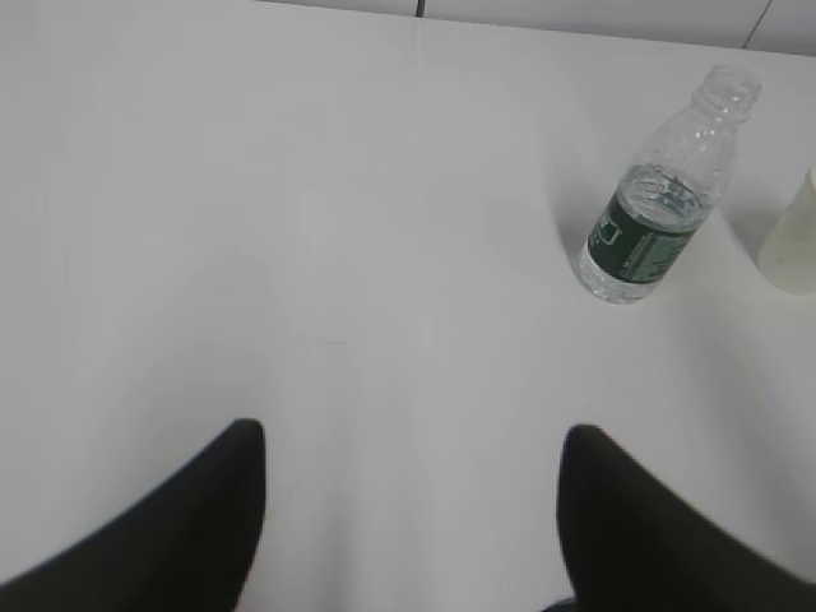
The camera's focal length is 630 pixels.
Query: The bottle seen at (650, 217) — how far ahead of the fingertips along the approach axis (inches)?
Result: 10.2 inches or so.
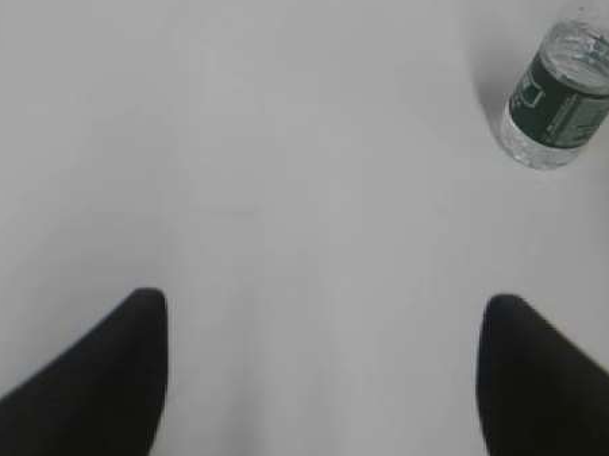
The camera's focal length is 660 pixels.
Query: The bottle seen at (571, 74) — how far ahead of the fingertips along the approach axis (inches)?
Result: 10.3 inches or so.
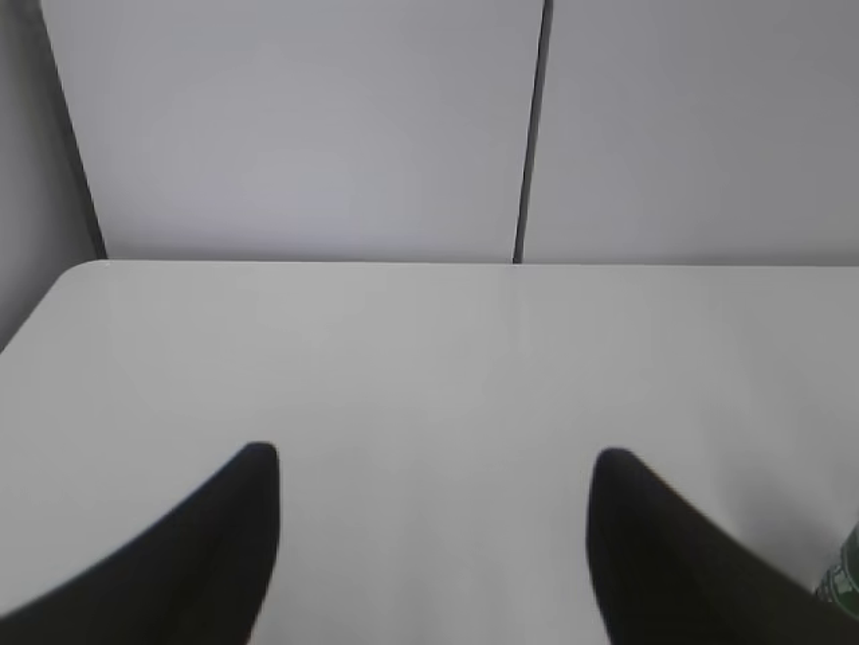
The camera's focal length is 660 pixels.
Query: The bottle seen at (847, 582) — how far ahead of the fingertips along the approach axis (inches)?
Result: 4.6 inches or so.
